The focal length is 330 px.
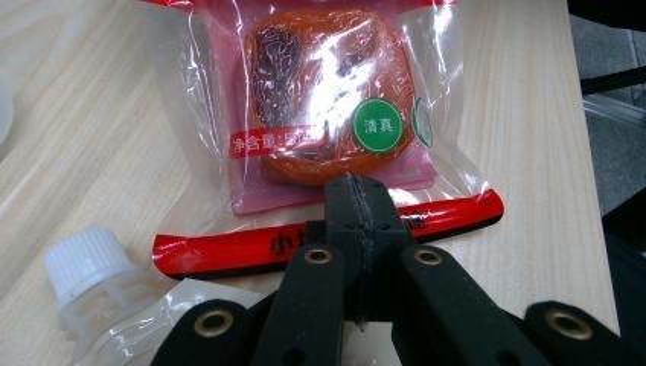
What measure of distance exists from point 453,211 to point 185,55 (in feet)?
0.410

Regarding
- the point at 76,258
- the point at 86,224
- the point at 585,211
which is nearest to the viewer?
the point at 76,258

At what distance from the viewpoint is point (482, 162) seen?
0.440ft

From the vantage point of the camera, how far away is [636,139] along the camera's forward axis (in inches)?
42.37

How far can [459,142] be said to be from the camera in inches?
5.41

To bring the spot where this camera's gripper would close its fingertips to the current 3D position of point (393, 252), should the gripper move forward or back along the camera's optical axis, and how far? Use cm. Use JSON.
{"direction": "back", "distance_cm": 4.1}

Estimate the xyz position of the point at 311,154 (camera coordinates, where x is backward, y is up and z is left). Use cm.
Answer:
(-10.2, 0.9, 0.4)

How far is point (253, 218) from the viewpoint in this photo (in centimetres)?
11.1

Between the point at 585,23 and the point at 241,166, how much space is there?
1847 millimetres

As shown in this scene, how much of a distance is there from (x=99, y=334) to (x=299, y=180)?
63 millimetres

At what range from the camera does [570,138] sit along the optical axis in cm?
14.7

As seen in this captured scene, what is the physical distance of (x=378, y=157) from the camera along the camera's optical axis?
0.336 ft

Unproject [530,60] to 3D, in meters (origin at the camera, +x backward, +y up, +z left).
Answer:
(-0.169, 0.063, -0.107)

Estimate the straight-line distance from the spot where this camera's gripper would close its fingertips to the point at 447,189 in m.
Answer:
0.040

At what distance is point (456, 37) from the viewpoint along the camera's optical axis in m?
0.167

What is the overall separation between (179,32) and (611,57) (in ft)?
5.679

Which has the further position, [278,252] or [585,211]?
[585,211]

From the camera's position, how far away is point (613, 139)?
41.74 inches

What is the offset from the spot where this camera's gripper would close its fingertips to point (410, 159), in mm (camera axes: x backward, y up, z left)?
(-1, 16, -21)

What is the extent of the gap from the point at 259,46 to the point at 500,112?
4.31 inches

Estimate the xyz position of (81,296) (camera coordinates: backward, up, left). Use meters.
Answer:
(-0.078, -0.027, 0.058)

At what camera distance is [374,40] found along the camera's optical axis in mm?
110

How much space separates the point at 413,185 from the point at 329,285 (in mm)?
73

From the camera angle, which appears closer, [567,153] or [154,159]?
[154,159]

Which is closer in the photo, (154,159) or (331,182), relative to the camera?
(331,182)

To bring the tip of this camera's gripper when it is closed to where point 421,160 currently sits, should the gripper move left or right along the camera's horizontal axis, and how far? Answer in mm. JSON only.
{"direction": "right", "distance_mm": 26}

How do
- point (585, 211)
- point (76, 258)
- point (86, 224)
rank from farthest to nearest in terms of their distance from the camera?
point (585, 211), point (86, 224), point (76, 258)
